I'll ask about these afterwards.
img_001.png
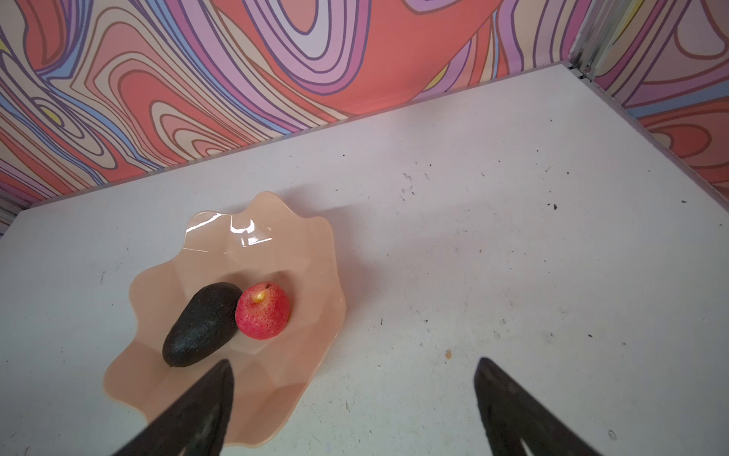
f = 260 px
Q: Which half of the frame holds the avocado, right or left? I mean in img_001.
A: Left
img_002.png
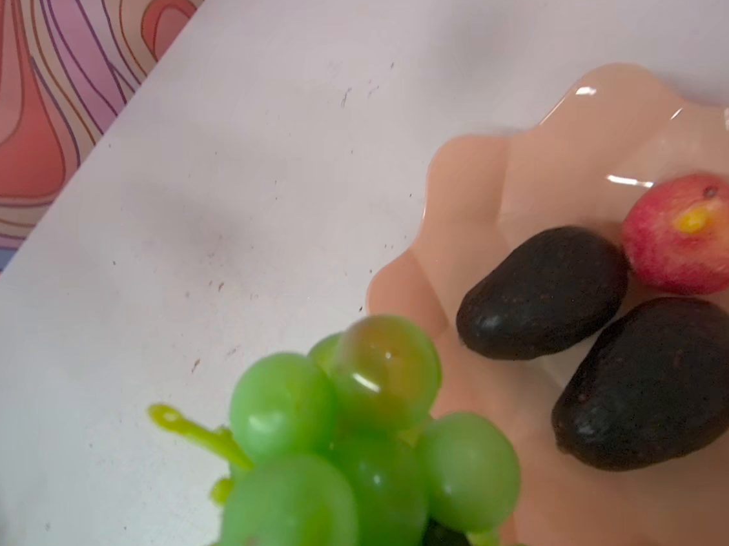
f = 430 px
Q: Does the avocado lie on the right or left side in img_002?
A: Right
